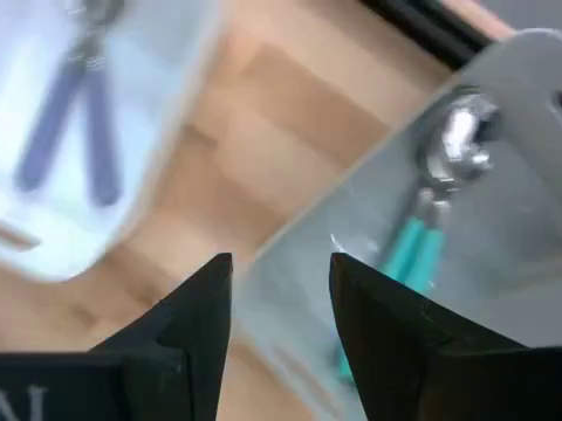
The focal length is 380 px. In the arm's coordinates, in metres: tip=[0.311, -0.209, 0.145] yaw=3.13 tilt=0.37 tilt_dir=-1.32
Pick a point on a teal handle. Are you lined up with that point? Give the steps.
Teal handle: pixel (420, 275)
Spot straight below the gripper: (291, 234)
Offset right in the picture ≈ 0.079 m
Offset up in the picture ≈ -0.023 m
Picture right, in the arm's axes = (cos(yaw), sin(yaw)) = (cos(3.13), sin(3.13)) = (-1.000, 0.012)
Picture up, in the arm's axes = (-sin(yaw), cos(yaw)) = (-0.012, -1.000)
Move = offset right × picture right + offset up × picture up = 0.079 × (-1.000, 0.012) + (-0.023) × (-0.012, -1.000) = (-0.079, 0.024) m
New position = tip + move = (0.311, -0.209) + (-0.079, 0.024) = (0.232, -0.185) m
Length of the move = √((-0.079)² + 0.024²) = 0.083 m
Lined up (within 0.02 m)? 0.083 ≥ 0.02, so no
